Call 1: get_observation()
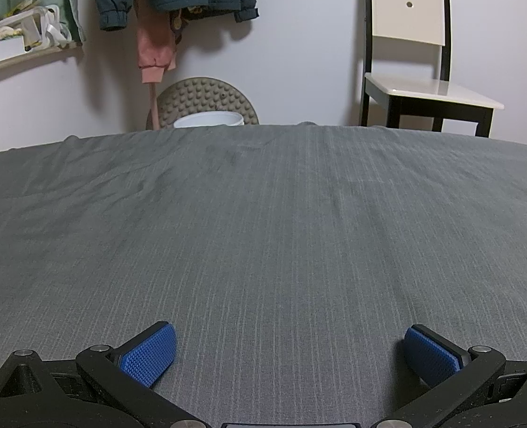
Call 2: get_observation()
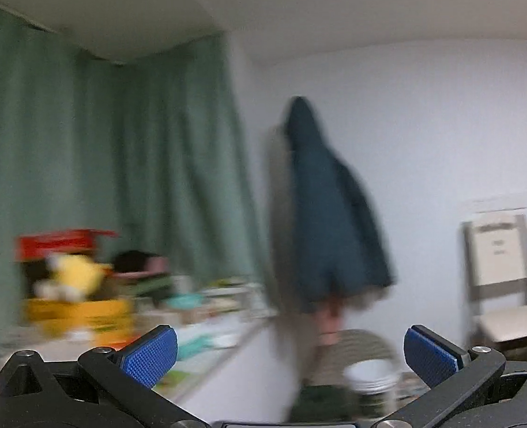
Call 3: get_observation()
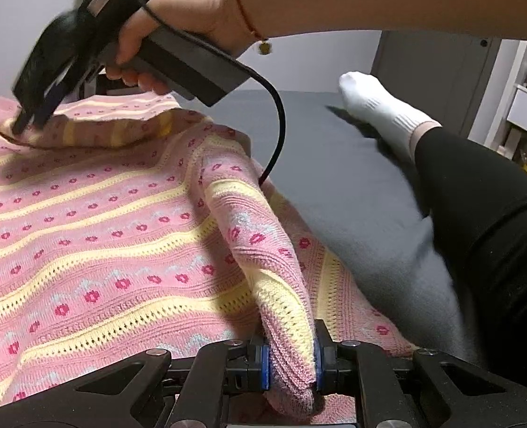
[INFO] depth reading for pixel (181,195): 24.2cm
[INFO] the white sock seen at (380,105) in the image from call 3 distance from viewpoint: 52.7cm
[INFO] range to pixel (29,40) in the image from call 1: 77.1cm
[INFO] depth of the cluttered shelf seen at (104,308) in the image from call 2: 100.7cm
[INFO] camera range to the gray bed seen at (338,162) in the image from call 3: 40.9cm
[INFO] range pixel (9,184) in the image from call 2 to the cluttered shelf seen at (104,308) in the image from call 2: 56.8cm
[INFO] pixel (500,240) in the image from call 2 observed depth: 155.1cm
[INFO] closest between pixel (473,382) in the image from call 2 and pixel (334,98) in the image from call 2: Pixel (473,382) in the image from call 2
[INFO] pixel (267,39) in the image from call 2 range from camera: 171.2cm
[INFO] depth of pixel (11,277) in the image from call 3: 16.5cm
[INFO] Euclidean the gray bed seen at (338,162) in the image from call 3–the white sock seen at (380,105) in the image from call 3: 19.2cm
